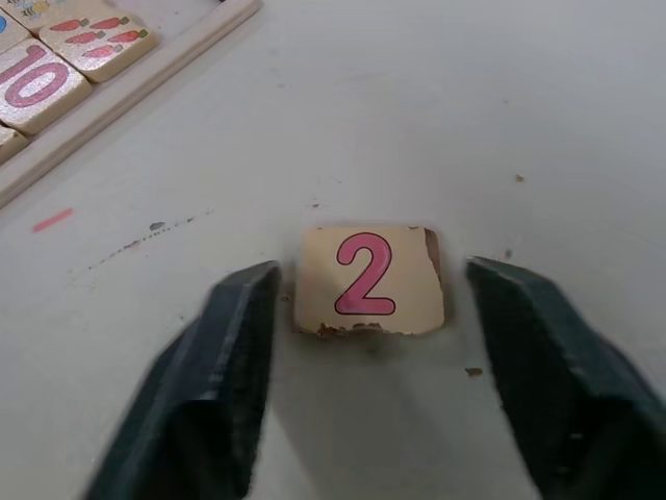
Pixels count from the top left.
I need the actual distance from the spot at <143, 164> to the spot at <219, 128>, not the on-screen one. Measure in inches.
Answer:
1.0
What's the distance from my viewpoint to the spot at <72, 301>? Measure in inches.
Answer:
4.1
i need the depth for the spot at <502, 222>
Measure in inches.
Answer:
4.1
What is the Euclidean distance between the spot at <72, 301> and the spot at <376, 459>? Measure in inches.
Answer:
3.3
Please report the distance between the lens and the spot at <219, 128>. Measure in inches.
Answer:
4.9
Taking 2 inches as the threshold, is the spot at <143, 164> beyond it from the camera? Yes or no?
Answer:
yes
